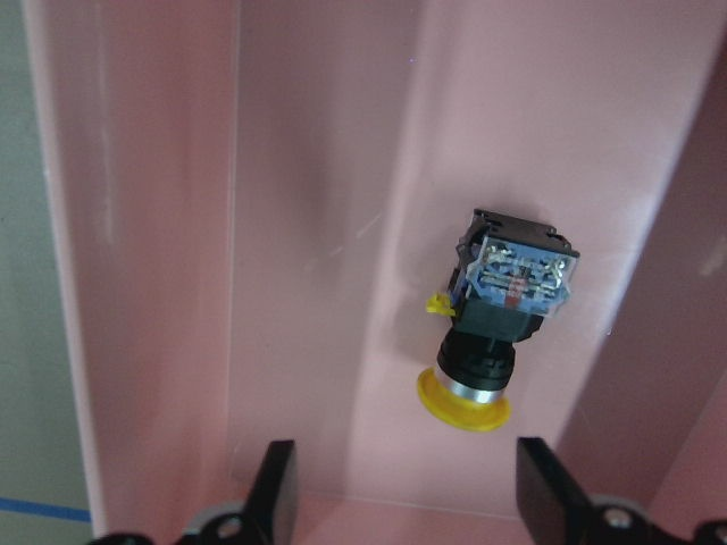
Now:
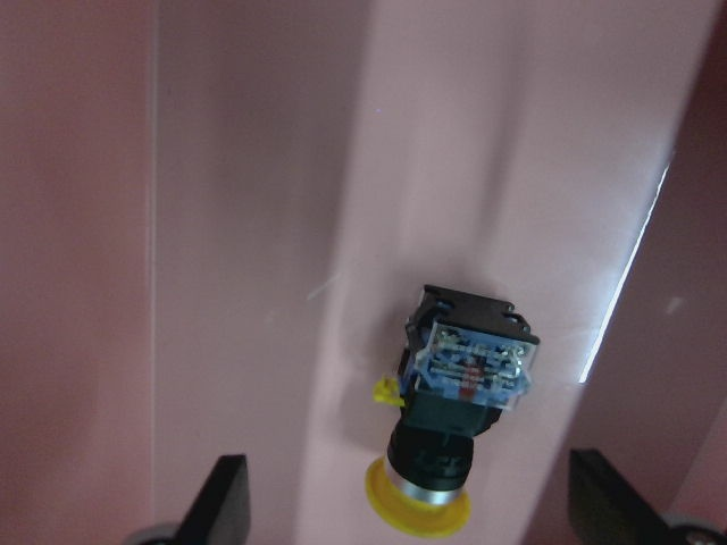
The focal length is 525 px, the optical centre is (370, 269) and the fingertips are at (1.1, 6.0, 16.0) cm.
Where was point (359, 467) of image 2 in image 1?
[410, 376]
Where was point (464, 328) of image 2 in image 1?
[511, 242]
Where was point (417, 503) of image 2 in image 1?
[464, 401]
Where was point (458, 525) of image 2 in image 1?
[500, 422]
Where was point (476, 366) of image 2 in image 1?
[521, 277]
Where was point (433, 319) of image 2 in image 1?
[483, 235]
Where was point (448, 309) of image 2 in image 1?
[496, 227]
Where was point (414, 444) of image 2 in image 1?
[463, 348]
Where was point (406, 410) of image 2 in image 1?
[456, 318]
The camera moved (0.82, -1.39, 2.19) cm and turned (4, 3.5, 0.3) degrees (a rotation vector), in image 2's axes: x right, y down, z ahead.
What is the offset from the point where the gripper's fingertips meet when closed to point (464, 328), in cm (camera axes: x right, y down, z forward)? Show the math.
Same point in image 1: (511, 242)
Lens distortion: small
Corrected for the turn = (511, 242) rotated by (-4, -3.5, -0.3) degrees = (477, 278)
Parallax in y = 278 - 328 = -50 px
Pixels from centre = 278 - 269 = 9 px
Depth = (focal length · move down - pixels from centre · move ahead) / parallax = (525 · (-1.39) - 9 · 2.19) / (-50) = (-729.75 - 19.71) / (-50) = -749.46 / (-50) = 15.0 cm
Right of the camera = (x - centre x) · depth / focal length = (464 - 370) · 15.0 / 525 = 2.7 cm
Down from the camera = (y - centre y) · depth / focal length = (328 - 269) · 15.0 / 525 = 1.7 cm
From the fingertips = (right, down, depth) - fingertips = (2.7, 1.7, 15.0) - (1.1, 6.0, 16.0) = (1.6, -4.3, -1.0) cm
Between the fingers? no
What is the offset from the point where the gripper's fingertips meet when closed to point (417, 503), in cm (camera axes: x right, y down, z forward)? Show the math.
Same point in image 1: (464, 401)
Lens distortion: small
Corrected for the turn = (464, 401) rotated by (-4, -3.5, -0.3) degrees = (434, 439)
Parallax in y = 439 - 503 = -64 px
Pixels from centre = 439 - 269 = 170 px
Depth = (focal length · move down - pixels from centre · move ahead) / parallax = (525 · (-1.39) - 170 · 2.19) / (-64) = (-729.75 - 372.3) / (-64) = -1102.05 / (-64) = 17.2 cm
Right of the camera = (x - centre x) · depth / focal length = (417 - 370) · 17.2 / 525 = 1.5 cm
Down from the camera = (y - centre y) · depth / focal length = (503 - 269) · 17.2 / 525 = 7.7 cm
From the fingertips = (right, down, depth) - fingertips = (1.5, 7.7, 17.2) - (1.1, 6.0, 16.0) = (0.4, 1.7, 1.2) cm
Between the fingers? maybe
